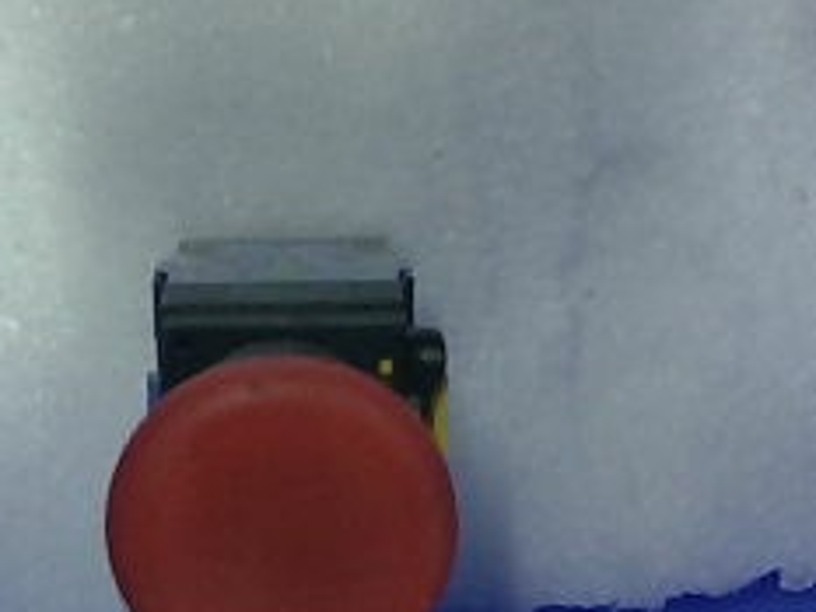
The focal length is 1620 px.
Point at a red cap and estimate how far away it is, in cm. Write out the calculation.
Location: (285, 522)
Edge pixels: (110, 522), (453, 522)
Size in pixels = 453 - 110 = 343 px
Real size: about 3.7 cm
Depth = focal length * real size / size in pixels = 1620 * 3.7 / 343 = 17.5 cm
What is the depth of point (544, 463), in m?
0.254
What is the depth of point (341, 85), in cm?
24.2
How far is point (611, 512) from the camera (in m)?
0.256
